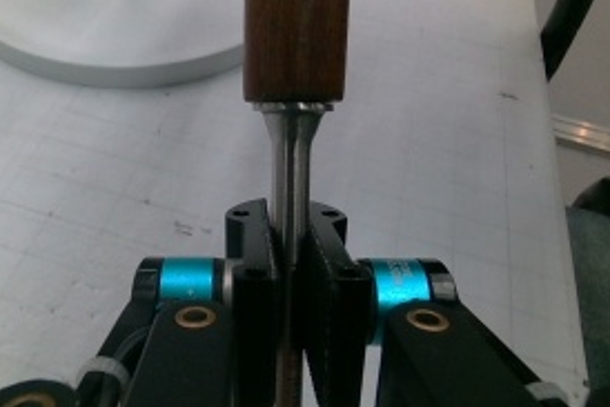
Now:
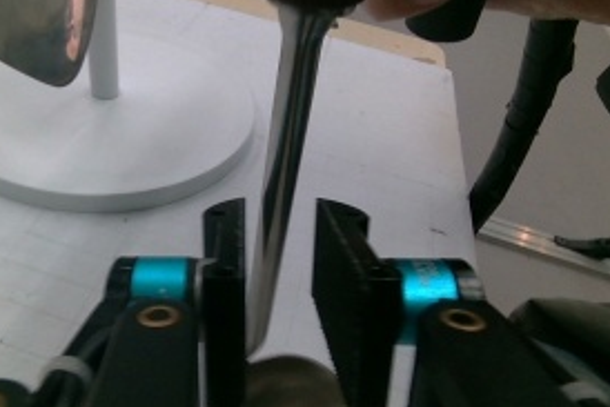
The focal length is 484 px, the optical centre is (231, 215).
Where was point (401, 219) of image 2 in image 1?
[467, 84]
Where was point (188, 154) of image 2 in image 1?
[228, 22]
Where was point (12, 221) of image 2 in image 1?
[49, 99]
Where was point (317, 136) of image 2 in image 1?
[369, 1]
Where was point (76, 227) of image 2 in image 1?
[116, 103]
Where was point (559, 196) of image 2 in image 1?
out of view
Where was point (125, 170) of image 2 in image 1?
[163, 40]
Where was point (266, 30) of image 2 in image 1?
out of view
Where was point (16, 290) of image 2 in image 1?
[61, 165]
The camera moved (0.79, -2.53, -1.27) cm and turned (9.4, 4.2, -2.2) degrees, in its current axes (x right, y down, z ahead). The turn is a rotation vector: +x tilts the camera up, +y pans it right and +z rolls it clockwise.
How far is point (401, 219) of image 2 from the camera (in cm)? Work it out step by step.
In image 1: (467, 84)
Lens distortion: small
With the camera's turn undone = (467, 84) rotated by (-9.4, -4.2, 2.2) degrees = (422, 177)
Parallax in y = 177 - 219 = -42 px
Pixels from centre = 177 - 215 = -38 px
Depth = (focal length * move down - pixels from centre * move ahead) / parallax = (484 * (-2.53) - (-38) * (-1.27)) / (-42) = (-1224.52 - 48.26) / (-42) = -1272.78 / (-42) = 30.3 cm
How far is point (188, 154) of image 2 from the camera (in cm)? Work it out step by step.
In image 1: (228, 22)
Lens distortion: small
With the camera's turn undone = (228, 22) rotated by (-9.4, -4.2, 2.2) degrees = (199, 108)
Parallax in y = 108 - 154 = -46 px
Pixels from centre = 108 - 215 = -107 px
Depth = (focal length * move down - pixels from centre * move ahead) / parallax = (484 * (-2.53) - (-107) * (-1.27)) / (-46) = (-1224.52 - 135.89) / (-46) = -1360.41 / (-46) = 29.6 cm
